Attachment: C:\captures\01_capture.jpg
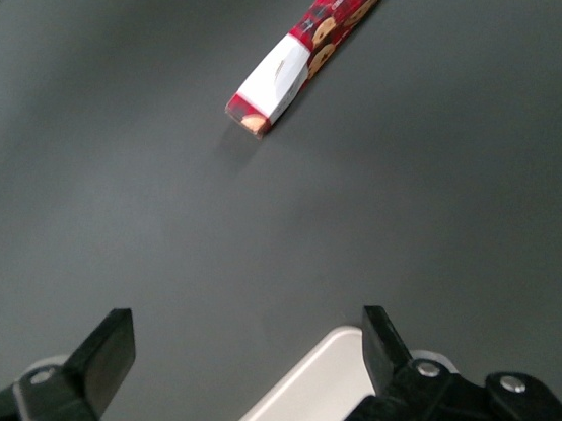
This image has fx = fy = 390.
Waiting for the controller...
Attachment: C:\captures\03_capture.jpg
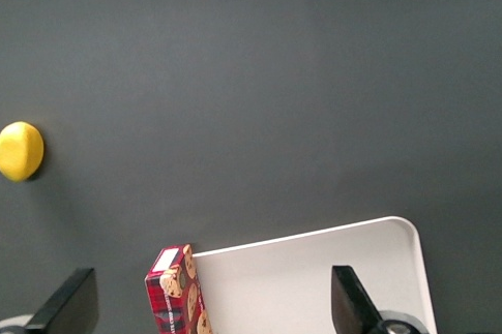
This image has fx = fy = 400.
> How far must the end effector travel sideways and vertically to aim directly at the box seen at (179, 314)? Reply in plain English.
Shift 6.3 cm to the left and 21.8 cm down.
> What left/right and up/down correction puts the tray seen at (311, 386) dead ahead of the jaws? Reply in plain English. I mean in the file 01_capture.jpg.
Move the gripper 6.4 cm to the right and 27.1 cm down.
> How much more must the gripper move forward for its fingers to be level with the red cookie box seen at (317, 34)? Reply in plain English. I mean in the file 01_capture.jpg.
25.9 cm forward.
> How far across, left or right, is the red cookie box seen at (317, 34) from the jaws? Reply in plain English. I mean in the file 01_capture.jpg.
Around 5.7 cm to the right.
